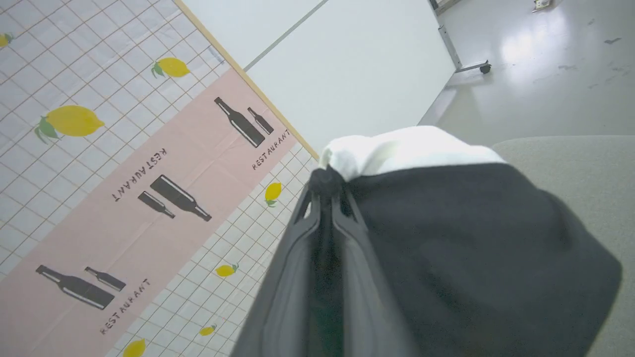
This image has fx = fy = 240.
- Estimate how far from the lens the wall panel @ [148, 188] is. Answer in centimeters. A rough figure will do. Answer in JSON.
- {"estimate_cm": 66}
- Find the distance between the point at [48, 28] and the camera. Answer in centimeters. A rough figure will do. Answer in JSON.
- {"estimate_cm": 52}
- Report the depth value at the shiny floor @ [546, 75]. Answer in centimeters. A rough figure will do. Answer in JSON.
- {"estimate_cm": 125}
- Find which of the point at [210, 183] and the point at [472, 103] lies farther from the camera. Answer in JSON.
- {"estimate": "point at [472, 103]"}
